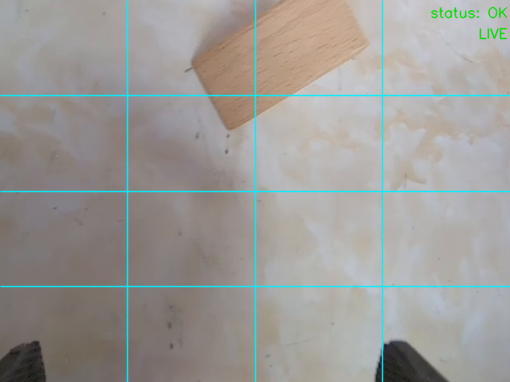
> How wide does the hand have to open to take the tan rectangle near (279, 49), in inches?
1.1
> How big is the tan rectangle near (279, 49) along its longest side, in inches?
2.2
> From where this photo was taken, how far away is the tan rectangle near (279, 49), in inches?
5.6
